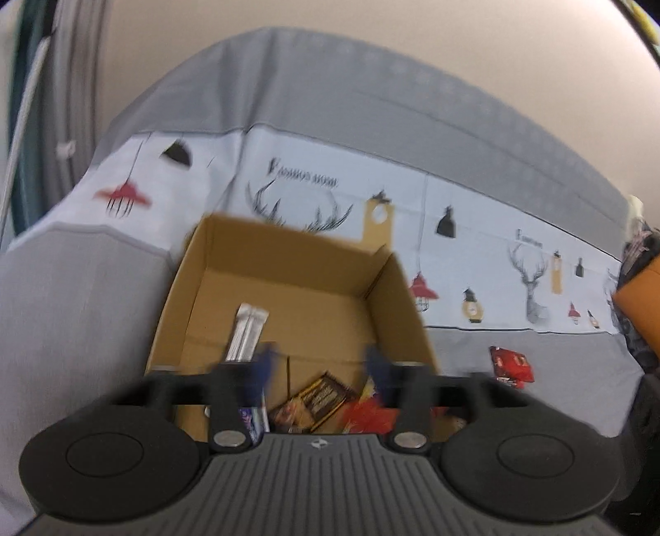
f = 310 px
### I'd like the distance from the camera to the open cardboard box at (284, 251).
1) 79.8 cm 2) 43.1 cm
2

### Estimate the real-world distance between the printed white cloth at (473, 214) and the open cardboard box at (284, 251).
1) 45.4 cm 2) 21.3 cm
1

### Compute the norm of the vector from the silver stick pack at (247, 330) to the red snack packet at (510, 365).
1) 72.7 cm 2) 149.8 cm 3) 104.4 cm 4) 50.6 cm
4

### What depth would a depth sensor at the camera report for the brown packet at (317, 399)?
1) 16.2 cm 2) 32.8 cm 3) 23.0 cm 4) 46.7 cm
2

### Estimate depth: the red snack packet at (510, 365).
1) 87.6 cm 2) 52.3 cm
2

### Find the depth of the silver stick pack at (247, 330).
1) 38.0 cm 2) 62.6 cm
1

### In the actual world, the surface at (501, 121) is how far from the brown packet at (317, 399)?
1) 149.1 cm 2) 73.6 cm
2

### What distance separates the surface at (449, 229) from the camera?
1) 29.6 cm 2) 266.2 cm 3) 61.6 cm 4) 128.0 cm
3

